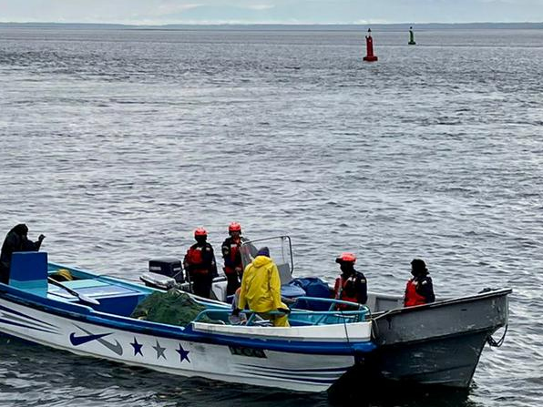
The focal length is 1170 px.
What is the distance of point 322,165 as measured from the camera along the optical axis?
5107cm

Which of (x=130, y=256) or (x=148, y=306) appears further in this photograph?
(x=130, y=256)

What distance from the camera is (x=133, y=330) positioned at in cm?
2083

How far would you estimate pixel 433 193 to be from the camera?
4293 centimetres

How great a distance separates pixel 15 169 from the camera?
1950 inches

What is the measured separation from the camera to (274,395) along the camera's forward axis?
19.9 m

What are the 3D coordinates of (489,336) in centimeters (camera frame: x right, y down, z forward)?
(357, 217, 1891)

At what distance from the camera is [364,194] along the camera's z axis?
42.6 meters

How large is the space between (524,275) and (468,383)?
9.86 m

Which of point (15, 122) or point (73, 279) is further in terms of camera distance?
point (15, 122)

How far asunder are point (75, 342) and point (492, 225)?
707 inches

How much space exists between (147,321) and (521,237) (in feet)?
54.2

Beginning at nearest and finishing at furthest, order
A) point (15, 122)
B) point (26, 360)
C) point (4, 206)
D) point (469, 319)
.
1. point (469, 319)
2. point (26, 360)
3. point (4, 206)
4. point (15, 122)

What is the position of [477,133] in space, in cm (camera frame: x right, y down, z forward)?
(1147, -388, 6503)

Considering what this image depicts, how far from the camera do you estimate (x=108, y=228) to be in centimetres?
3564

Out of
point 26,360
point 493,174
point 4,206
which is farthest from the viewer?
point 493,174

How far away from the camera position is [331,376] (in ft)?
63.3

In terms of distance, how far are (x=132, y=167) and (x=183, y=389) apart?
31182 mm

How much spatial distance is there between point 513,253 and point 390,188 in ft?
41.8

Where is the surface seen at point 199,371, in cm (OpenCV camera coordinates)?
(-128, 297, 2048)

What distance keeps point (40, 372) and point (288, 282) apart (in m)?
4.91

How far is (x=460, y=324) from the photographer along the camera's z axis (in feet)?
61.5

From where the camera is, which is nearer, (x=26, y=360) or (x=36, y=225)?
(x=26, y=360)
